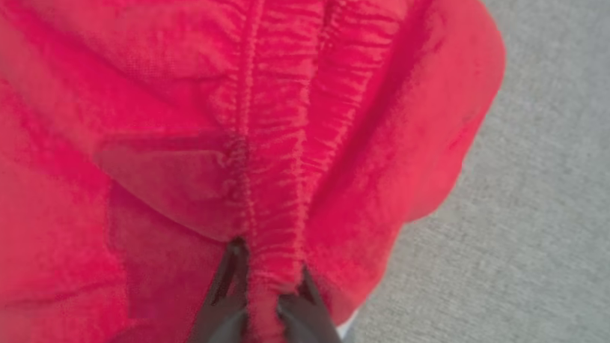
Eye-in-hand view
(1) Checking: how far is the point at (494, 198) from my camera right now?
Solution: Its depth is about 150 mm.
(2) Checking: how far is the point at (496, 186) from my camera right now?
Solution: Its depth is about 151 mm.
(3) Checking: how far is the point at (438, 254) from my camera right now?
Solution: Its depth is about 141 mm.
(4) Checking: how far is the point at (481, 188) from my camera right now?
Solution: Its depth is about 149 mm.
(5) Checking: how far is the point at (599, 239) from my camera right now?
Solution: Its depth is about 163 mm.
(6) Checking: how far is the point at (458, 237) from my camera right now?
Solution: Its depth is about 144 mm.
